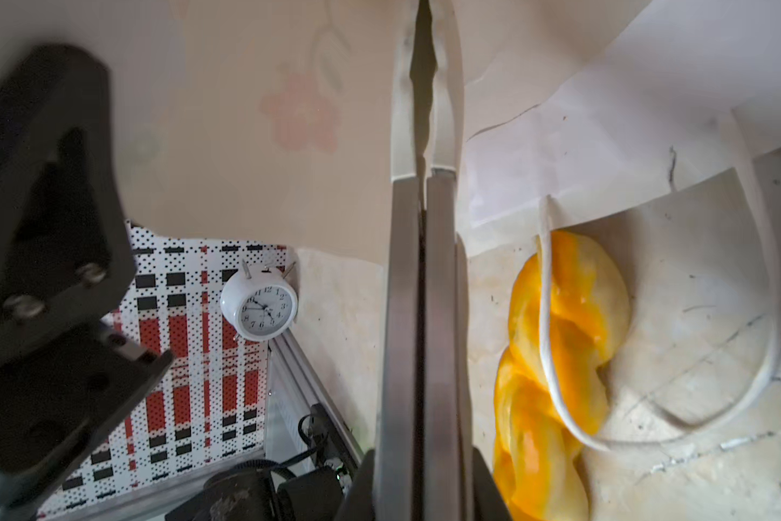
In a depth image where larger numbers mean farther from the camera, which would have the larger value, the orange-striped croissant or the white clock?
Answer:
the white clock
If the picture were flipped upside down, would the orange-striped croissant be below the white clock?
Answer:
no
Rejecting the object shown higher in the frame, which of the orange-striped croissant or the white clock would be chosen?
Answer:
the orange-striped croissant
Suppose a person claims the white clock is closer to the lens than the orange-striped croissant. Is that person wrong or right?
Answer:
wrong
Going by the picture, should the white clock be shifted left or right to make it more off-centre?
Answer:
left
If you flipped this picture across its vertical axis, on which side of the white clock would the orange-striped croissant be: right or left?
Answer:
left
